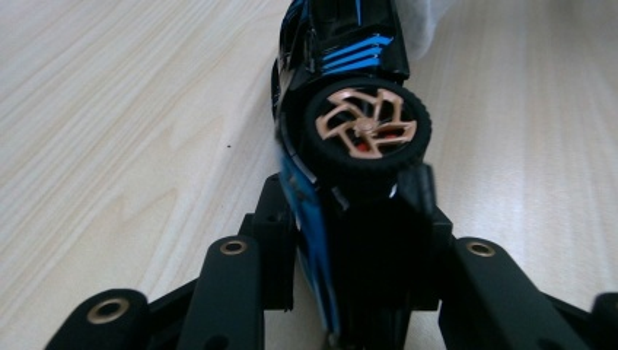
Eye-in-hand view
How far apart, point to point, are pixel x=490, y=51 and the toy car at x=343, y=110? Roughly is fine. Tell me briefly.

approx 141 mm

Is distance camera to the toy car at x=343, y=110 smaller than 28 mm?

No.

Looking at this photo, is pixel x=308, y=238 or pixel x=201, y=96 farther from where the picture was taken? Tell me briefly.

Pixel x=201, y=96 is more distant.

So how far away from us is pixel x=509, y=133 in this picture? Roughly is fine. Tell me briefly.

Around 128 mm.

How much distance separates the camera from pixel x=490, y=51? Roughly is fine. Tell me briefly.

It's 156 mm away.

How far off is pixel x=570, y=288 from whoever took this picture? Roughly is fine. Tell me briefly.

It's 95 mm away.

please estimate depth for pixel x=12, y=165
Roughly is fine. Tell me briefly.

150 mm, roughly.

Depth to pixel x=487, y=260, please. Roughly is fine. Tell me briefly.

It's roughly 64 mm from the lens.

